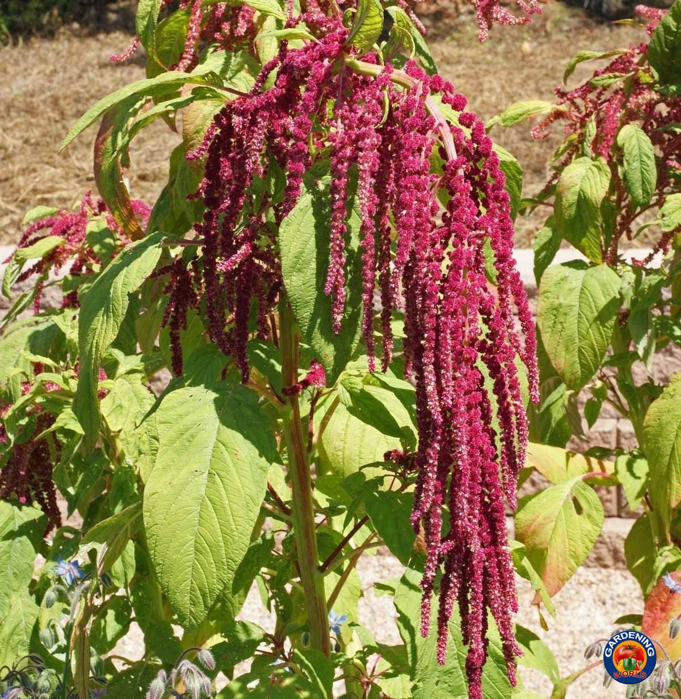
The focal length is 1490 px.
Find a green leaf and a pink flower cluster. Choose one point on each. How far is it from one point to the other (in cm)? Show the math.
Green leaf: pixel (205, 493), depth ≈ 98.4 cm
Pink flower cluster: pixel (405, 280), depth ≈ 94.1 cm
Offset across the image ≈ 19.0 cm
Depth offset = 98.4 - 94.1 = 4.3 cm
Distance = √(offset across the image² + depth offset²) = √(19.0² + 4.3²) = 19.5 cm
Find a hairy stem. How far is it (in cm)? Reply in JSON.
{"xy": [302, 492], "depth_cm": 113.7}
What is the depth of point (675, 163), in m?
1.488
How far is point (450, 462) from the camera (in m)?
0.915
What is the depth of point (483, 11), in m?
1.159
